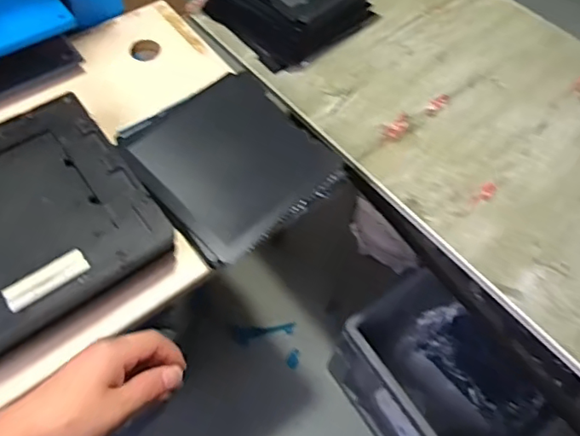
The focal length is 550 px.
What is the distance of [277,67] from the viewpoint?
956 millimetres

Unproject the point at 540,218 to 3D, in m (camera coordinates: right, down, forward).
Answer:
(0.372, -0.004, 0.860)

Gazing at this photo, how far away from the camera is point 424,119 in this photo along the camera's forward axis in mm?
932

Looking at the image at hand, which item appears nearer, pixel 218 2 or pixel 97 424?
pixel 97 424

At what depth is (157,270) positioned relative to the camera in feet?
2.223

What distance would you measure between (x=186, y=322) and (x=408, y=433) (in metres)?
0.535

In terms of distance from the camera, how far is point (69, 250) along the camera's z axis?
62.7cm

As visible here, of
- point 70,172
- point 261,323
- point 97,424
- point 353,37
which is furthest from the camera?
point 261,323

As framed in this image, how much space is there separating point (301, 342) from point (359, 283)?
0.205 metres

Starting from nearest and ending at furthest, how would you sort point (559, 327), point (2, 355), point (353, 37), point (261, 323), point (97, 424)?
point (97, 424) < point (2, 355) < point (559, 327) < point (353, 37) < point (261, 323)

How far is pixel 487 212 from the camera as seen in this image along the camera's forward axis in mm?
858

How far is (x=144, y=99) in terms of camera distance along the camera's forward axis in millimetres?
831

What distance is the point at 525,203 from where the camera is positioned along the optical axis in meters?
0.868

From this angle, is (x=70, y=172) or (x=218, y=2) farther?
(x=218, y=2)

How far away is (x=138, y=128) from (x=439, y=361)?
0.946 m

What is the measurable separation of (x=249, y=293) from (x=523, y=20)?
2.906ft

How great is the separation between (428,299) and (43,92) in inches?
38.75

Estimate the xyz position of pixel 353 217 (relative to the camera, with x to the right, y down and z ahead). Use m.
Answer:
(0.170, -0.010, 1.526)

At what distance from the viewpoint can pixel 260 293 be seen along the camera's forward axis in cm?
145.5

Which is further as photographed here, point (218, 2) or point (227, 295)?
point (227, 295)

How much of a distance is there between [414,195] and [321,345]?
0.663 meters

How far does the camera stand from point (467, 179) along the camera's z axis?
2.876 ft

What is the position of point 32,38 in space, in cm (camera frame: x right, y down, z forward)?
(-36.2, -25.1, 73.2)
